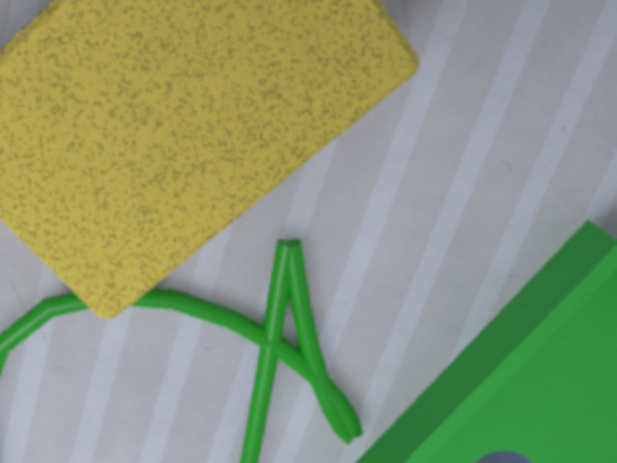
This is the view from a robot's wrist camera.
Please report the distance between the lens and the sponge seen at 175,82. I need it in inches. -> 8.9 in from the camera.
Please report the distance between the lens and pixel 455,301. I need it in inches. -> 12.0 in from the camera.
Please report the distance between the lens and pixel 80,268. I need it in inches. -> 9.4 in from the camera.
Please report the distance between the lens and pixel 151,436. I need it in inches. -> 11.9 in from the camera.
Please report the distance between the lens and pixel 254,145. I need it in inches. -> 9.3 in from the camera.
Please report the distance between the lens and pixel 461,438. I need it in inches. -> 12.6 in from the camera.
